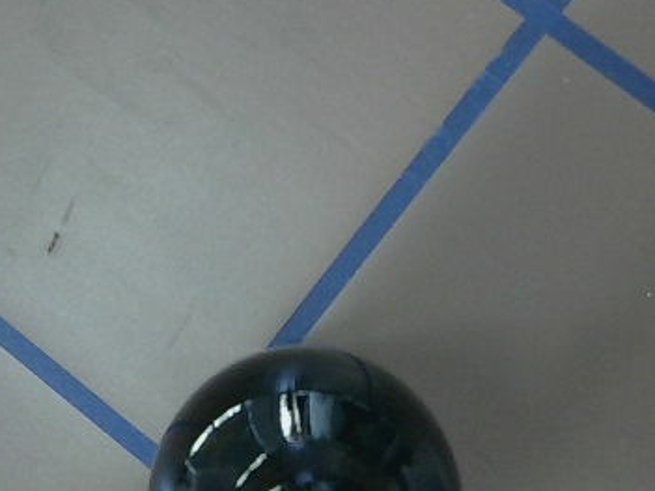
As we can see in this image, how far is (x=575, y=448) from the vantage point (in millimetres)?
354

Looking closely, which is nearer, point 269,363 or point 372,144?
point 269,363

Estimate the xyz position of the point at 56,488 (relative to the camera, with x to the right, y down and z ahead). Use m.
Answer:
(-0.115, 0.103, 0.364)

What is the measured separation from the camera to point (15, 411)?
1.192 ft

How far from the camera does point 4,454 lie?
1.196ft

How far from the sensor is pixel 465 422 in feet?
1.17

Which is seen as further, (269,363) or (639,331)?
(639,331)

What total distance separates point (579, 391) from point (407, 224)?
0.307 feet

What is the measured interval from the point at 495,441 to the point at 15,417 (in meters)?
0.20

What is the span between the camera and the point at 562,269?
0.35 m

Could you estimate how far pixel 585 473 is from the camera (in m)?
0.35

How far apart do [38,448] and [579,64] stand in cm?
27.4

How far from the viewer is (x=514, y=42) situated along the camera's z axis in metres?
0.35

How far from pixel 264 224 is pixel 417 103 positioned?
0.08 m

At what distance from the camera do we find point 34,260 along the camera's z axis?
36.0cm

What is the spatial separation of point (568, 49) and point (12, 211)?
0.24 meters

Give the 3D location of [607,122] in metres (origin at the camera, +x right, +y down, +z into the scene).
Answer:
(0.109, -0.049, 0.348)

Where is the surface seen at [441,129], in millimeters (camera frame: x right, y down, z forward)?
(45, -47, 351)

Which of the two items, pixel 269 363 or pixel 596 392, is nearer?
pixel 269 363

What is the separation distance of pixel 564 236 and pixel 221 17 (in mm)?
164

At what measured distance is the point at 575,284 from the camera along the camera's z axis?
0.35 meters
